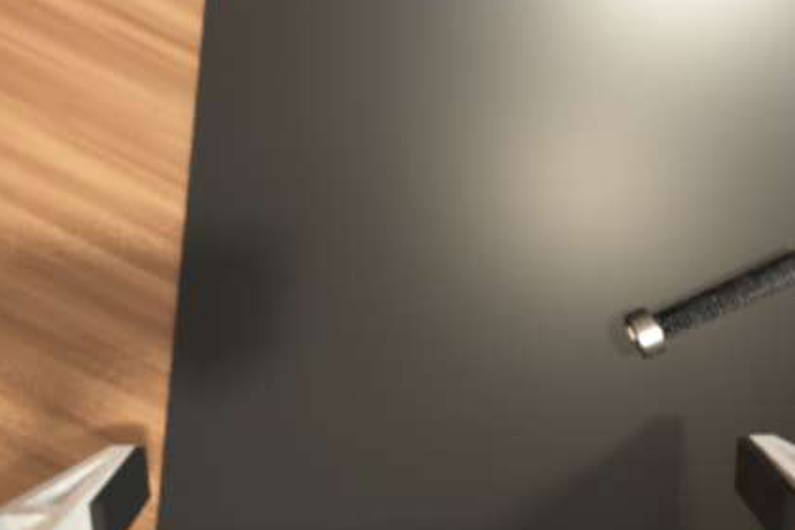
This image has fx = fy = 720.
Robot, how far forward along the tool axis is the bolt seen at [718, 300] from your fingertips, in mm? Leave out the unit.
16

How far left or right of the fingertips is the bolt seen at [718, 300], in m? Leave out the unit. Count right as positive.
+0.052

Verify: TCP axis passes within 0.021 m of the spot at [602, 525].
no

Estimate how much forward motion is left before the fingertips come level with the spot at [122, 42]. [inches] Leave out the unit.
1.0

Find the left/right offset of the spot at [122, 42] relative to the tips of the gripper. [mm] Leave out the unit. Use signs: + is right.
-61

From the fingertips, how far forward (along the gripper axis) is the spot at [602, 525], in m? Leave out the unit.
0.021

